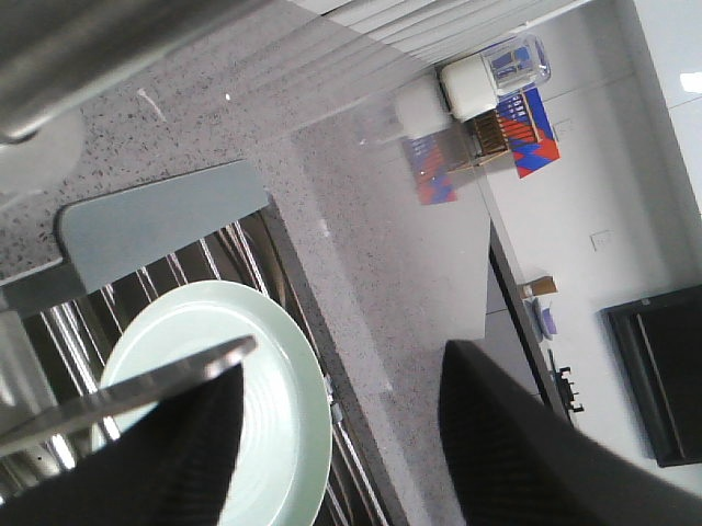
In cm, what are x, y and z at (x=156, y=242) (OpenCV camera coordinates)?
(-9.0, 0.1, 26.7)

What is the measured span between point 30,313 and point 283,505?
0.735ft

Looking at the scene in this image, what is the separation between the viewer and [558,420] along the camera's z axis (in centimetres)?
8.1

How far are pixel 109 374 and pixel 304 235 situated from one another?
0.698ft

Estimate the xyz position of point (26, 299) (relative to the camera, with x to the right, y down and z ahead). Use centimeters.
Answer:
(-12.1, 2.3, 21.1)

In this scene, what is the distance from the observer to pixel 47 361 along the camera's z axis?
231mm

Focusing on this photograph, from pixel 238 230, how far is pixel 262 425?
0.135 metres

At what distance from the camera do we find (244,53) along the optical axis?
1.486 ft

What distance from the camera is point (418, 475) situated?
19.84 inches

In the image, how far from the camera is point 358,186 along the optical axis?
0.624m

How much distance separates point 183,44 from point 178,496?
0.219 feet

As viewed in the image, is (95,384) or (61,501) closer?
(61,501)

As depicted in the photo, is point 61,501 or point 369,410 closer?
point 61,501

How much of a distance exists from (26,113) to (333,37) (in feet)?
2.285

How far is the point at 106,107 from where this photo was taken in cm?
27.2

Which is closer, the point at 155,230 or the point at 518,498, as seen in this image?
the point at 518,498

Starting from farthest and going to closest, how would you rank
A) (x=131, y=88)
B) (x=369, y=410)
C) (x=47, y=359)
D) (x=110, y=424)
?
(x=369, y=410) > (x=131, y=88) > (x=110, y=424) > (x=47, y=359)

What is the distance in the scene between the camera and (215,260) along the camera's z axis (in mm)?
359

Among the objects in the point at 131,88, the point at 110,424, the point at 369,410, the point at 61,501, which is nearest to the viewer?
the point at 61,501

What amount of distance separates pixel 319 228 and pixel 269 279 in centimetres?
9.4

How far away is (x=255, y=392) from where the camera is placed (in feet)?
1.221

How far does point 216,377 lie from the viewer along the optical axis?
0.320 feet

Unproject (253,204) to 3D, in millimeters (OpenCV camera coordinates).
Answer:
(-58, -25, 372)
